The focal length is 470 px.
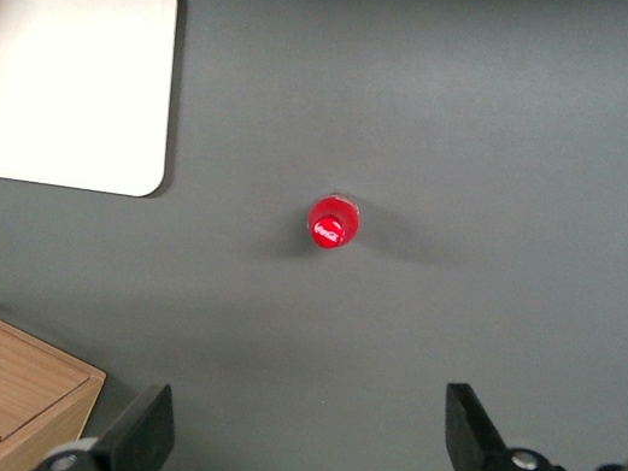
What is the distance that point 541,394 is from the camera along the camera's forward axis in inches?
23.11

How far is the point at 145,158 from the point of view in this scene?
582 mm

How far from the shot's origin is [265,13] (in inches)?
21.66

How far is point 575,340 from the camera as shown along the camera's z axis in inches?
22.60

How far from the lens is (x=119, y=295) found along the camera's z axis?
61.1cm

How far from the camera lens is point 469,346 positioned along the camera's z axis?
58.5cm

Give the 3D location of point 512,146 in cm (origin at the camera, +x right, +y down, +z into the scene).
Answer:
(24.0, -10.8, 54.9)

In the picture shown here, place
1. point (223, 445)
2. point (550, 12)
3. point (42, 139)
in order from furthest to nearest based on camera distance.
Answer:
point (223, 445) > point (42, 139) > point (550, 12)

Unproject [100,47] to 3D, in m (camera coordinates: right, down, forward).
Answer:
(-0.258, -0.228, 0.569)

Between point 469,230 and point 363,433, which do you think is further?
point 363,433

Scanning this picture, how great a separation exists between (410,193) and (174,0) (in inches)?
14.35

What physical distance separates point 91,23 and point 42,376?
1.427 feet

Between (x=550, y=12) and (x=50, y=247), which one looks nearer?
(x=550, y=12)

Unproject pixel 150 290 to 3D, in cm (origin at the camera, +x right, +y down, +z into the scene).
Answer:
(-21.1, 7.2, 60.7)

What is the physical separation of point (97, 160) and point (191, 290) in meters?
0.20

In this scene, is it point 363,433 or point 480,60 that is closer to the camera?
point 480,60

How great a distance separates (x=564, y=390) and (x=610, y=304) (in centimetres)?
12.6

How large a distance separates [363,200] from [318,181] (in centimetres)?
6.0

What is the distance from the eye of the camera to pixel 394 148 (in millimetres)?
560

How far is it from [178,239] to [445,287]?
1.120ft

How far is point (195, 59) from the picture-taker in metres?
0.56

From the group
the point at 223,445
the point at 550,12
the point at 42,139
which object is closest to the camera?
the point at 550,12

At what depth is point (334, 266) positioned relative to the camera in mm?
585
